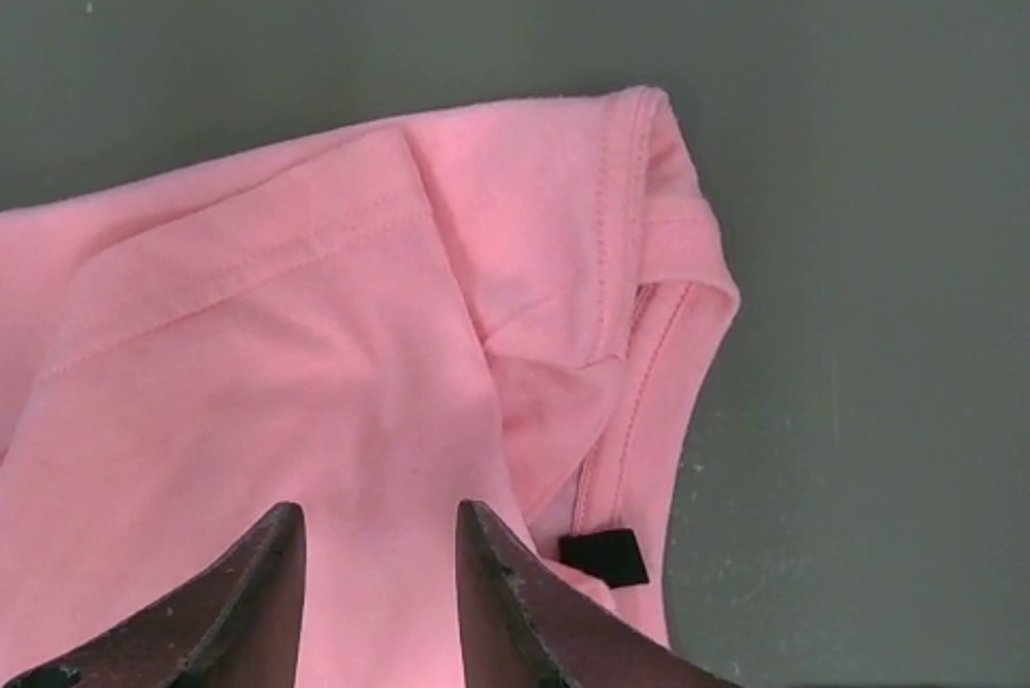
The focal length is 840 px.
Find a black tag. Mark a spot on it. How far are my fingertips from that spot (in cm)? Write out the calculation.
Where the fingertips would meet: pixel (379, 519), depth: about 14.9 cm
Black tag: pixel (605, 557), depth: about 20.2 cm
Ahead = object depth - fingertip depth = 20.2 - 14.9 = 5.3 cm
Right of the fingertips: about 5.3 cm
Down from the fingertips: about 1.6 cm
Straight-line distance = sqrt(ahead^2 + right^2 + down^2) = sqrt(5.3^2 + 5.3^2 + 1.6^2) = 7.7 cm
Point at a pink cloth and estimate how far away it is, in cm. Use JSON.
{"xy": [1, 424], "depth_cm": 21.7}
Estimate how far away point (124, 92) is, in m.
0.21
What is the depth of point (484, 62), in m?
0.20
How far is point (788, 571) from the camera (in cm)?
20.8
